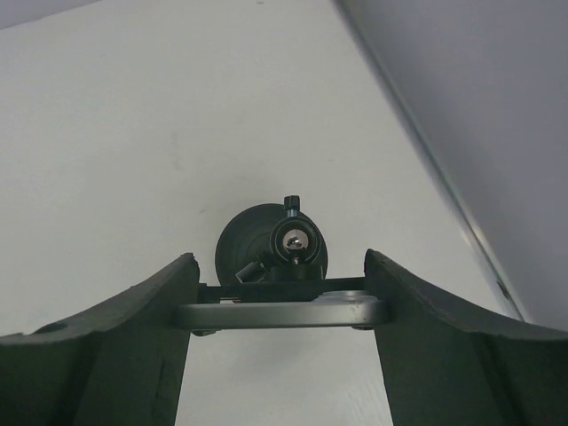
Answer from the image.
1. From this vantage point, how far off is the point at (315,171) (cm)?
44.0cm
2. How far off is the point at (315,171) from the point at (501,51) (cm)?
22.9cm
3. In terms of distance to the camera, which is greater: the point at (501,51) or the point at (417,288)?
the point at (501,51)
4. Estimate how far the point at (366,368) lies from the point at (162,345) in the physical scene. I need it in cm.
33.2cm
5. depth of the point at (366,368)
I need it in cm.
38.2cm
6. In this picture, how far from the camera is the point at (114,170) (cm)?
43.2cm
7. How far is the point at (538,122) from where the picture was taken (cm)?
33.2cm
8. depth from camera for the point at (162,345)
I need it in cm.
10.3cm
